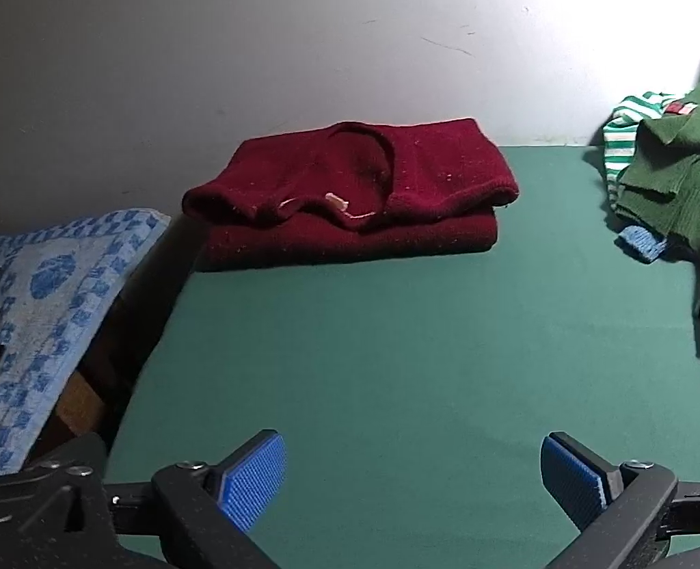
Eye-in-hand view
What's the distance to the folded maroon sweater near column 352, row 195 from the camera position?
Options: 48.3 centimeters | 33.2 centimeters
48.3 centimeters
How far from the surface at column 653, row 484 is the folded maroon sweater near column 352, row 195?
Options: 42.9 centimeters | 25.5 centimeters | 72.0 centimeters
42.9 centimeters
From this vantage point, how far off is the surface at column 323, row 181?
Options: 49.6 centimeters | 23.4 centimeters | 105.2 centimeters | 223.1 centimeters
49.6 centimeters
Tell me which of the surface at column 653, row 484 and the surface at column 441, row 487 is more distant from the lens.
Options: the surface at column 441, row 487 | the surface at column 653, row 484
the surface at column 441, row 487
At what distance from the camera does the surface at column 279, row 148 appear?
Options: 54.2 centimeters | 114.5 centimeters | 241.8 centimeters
54.2 centimeters
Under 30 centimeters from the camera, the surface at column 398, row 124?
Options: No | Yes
No
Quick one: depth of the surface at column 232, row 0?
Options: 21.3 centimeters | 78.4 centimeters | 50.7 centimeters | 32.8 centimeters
50.7 centimeters
